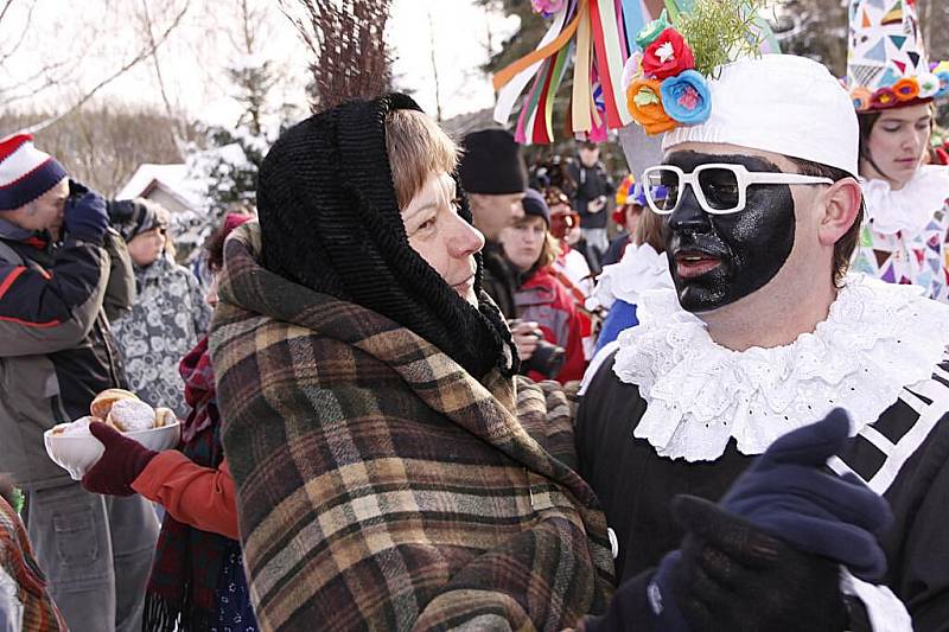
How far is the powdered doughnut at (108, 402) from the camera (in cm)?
277.3
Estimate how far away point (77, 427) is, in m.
2.588
